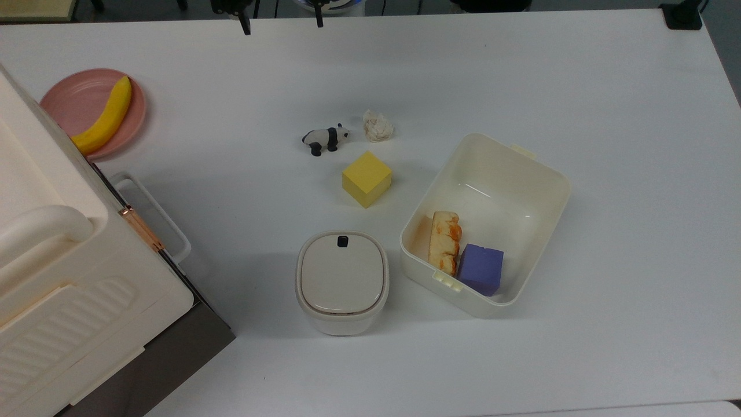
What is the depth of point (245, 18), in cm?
63.8
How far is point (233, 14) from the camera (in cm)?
61.8
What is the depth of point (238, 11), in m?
0.62
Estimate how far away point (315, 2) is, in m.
0.61
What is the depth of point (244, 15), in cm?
63.5
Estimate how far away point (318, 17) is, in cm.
64.2
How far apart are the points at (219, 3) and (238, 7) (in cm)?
2.3
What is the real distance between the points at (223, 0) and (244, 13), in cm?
3.5
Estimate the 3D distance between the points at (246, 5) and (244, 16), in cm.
4.0
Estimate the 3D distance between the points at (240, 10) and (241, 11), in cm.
0.3
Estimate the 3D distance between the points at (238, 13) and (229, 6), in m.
0.01
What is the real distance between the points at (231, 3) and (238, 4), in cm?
1.5
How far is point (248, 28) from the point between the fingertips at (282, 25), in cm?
4.3
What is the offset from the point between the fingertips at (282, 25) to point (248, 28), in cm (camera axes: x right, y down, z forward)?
-4.2, 0.8, -0.9
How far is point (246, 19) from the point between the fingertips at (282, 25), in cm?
4.5
